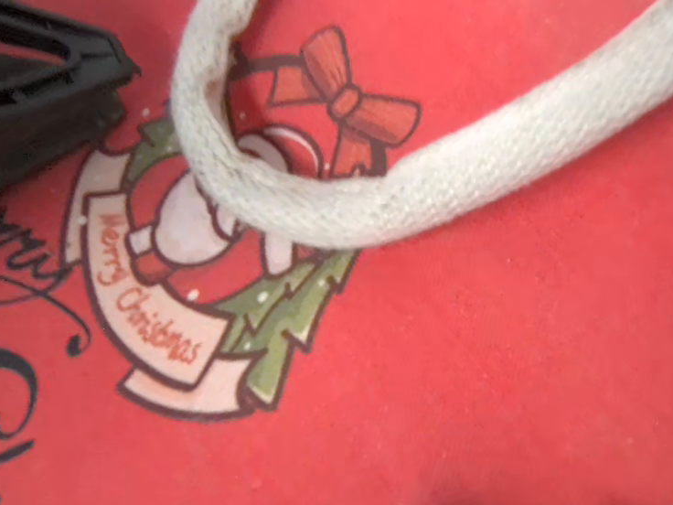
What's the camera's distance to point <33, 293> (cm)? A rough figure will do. 17 centimetres
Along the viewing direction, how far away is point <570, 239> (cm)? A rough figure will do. 12 centimetres
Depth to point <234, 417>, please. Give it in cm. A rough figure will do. 14 centimetres
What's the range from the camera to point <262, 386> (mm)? 139 millimetres
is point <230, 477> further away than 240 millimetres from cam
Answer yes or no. no
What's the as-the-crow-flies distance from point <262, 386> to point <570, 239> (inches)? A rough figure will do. 3 inches
